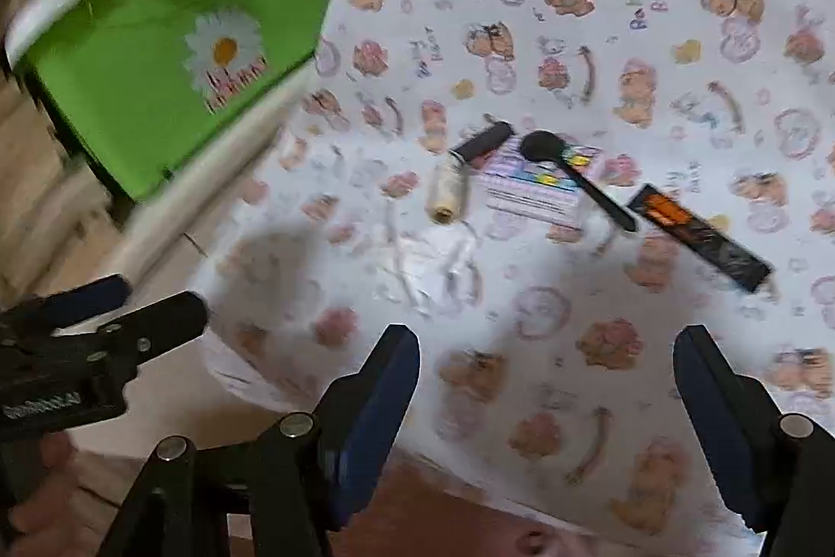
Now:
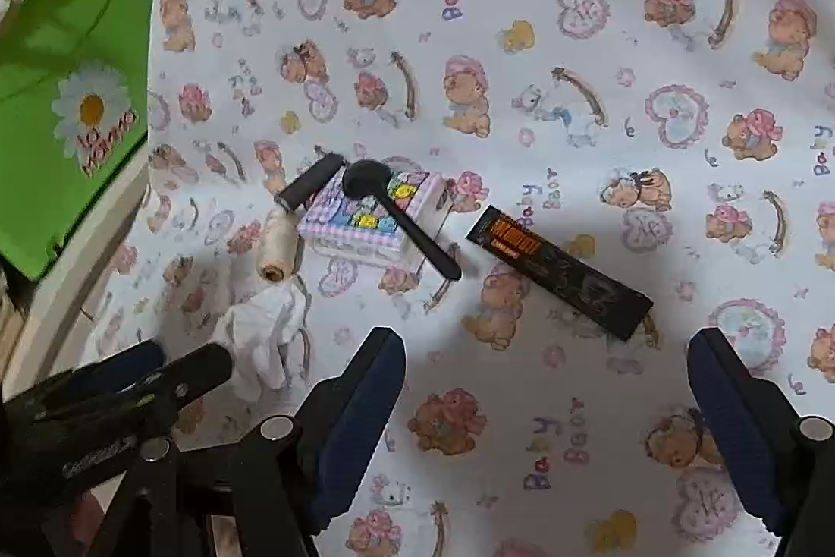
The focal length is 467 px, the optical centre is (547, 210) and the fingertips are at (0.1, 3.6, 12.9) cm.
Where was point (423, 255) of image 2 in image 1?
[601, 212]
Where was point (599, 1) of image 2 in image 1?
[753, 36]
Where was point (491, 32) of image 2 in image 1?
[667, 45]
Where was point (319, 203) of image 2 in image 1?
[496, 161]
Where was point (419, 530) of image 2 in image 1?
[580, 429]
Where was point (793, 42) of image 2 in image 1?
out of view
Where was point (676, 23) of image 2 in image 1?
[807, 61]
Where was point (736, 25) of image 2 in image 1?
out of view
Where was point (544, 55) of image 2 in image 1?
[704, 70]
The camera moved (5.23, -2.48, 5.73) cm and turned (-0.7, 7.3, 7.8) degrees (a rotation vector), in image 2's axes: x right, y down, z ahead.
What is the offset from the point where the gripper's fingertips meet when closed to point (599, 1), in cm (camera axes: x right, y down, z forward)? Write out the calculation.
In image 1: (753, 36)
Lens distortion: too large to triangulate
Estimated depth ≈ 20.0 cm
Right of the camera ≈ 2.4 cm
Down from the camera ≈ -9.6 cm
Offset = (right, down, depth) − fingertips = (2.4, -9.6, 20.0) − (0.1, 3.6, 12.9) = (2.3, -13.2, 7.1) cm
Between the fingers? no
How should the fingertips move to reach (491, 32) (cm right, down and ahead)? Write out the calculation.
In image 1: (667, 45)
Lens distortion: too large to triangulate
Estimated depth ≈ 21.7 cm
Right of the camera ≈ -2.8 cm
Down from the camera ≈ -8.8 cm
Offset = (right, down, depth) − fingertips = (-2.8, -8.8, 21.7) − (0.1, 3.6, 12.9) = (-2.9, -12.4, 8.8) cm
Between the fingers? no
